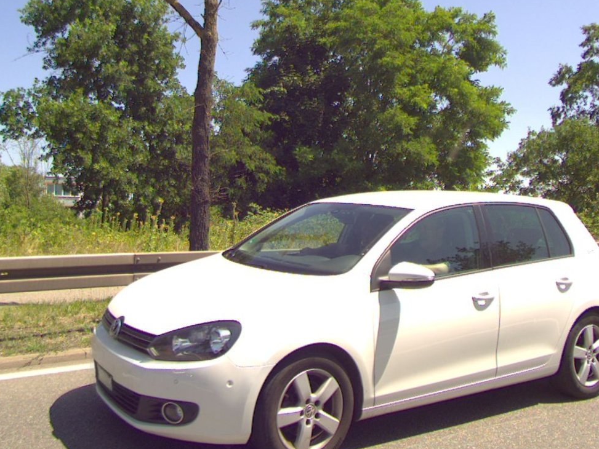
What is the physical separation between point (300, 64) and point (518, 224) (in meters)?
21.9

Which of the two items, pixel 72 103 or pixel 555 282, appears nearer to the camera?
pixel 555 282

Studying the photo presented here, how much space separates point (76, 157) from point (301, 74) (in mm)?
11101

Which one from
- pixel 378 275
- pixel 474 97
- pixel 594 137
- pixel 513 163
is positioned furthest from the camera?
pixel 513 163

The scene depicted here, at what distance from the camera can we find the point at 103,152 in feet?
58.4

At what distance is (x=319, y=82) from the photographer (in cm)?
2478

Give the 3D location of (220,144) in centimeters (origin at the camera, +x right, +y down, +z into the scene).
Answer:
(-296, -288, 2223)

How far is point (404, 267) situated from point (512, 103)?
2547cm

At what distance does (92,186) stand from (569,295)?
763 inches

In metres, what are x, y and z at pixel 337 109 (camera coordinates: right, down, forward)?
(1.56, -4.69, 25.75)

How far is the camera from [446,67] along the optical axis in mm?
23278

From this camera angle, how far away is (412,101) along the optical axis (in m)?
23.0

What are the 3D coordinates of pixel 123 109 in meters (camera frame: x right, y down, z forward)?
(-5.96, -3.74, 19.87)

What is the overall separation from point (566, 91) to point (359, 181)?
2613 cm

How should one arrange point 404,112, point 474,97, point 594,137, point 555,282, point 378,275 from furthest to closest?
1. point 594,137
2. point 474,97
3. point 404,112
4. point 555,282
5. point 378,275

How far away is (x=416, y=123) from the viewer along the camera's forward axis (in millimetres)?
23931

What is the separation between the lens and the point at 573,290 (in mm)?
4618

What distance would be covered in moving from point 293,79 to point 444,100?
295 inches

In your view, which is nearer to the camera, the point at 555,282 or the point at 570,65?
the point at 555,282

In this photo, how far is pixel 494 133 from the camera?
89.1ft

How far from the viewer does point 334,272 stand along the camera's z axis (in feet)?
13.1

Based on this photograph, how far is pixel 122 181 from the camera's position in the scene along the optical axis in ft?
59.3

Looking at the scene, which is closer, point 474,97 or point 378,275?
point 378,275
